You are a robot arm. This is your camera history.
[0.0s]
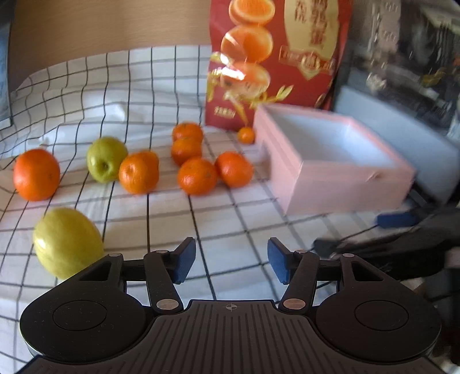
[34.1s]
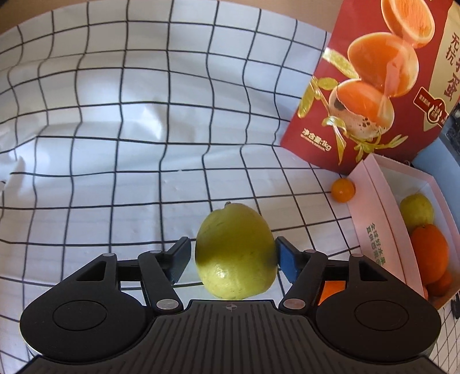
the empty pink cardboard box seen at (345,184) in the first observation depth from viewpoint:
21 cm
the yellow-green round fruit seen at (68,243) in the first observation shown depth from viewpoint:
12 cm
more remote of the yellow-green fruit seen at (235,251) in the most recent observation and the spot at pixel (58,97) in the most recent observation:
the spot at pixel (58,97) in the most recent observation
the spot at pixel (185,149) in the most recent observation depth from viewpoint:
21 cm
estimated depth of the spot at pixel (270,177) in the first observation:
28 cm
